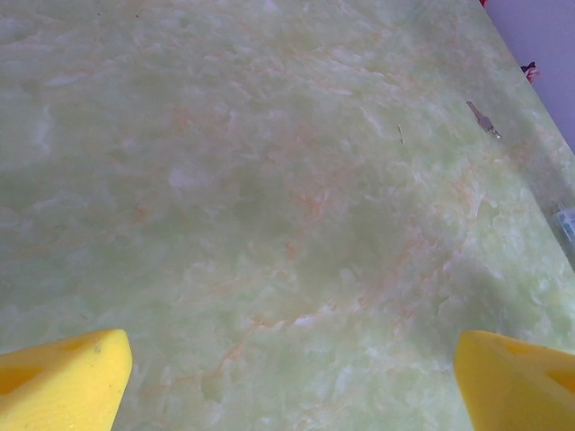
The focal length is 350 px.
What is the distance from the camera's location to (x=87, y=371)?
0.250 feet

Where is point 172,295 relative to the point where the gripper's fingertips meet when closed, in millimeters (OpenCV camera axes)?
(-82, 27, 152)

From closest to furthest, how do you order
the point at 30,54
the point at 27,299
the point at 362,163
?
the point at 27,299 → the point at 30,54 → the point at 362,163

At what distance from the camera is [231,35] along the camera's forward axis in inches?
14.15

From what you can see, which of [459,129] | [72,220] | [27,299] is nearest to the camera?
[27,299]

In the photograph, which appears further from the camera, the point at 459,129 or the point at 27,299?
the point at 459,129

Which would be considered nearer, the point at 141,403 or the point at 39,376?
the point at 39,376

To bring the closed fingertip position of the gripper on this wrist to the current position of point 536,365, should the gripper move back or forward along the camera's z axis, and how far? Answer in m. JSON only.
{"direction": "back", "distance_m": 0.025}

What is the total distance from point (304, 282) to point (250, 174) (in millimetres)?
103

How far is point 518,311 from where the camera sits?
38.4cm

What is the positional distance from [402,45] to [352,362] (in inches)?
16.43

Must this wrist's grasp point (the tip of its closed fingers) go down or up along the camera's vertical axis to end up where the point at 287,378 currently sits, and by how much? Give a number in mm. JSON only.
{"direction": "down", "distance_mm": 90}

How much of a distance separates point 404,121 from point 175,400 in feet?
1.22

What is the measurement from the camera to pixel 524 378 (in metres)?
0.07

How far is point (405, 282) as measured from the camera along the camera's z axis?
13.20 inches

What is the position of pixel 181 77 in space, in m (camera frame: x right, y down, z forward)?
(-0.096, -0.124, 0.316)

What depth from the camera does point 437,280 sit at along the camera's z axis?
352mm

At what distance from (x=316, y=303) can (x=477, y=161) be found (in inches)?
12.22

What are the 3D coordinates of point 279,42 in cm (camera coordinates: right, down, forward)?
(-0.8, -18.9, 38.5)

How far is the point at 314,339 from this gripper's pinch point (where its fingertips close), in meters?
0.20

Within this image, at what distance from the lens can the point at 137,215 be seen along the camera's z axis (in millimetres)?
258

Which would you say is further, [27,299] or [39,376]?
[27,299]

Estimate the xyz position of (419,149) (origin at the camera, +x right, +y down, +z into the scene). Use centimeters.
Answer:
(15.5, -7.7, 41.5)

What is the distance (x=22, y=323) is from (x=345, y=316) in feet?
0.74

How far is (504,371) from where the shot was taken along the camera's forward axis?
7.3cm

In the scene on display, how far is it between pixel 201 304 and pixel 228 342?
33mm

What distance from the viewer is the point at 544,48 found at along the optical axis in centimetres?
61.0
